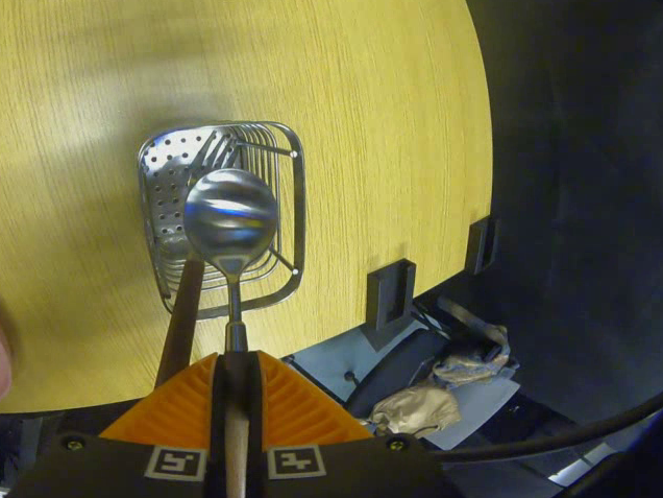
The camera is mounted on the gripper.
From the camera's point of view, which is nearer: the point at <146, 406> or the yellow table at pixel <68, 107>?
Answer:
the point at <146, 406>
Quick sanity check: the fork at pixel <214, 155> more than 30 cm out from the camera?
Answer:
no
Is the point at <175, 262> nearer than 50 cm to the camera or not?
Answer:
yes
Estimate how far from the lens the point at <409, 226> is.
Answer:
36.9 cm
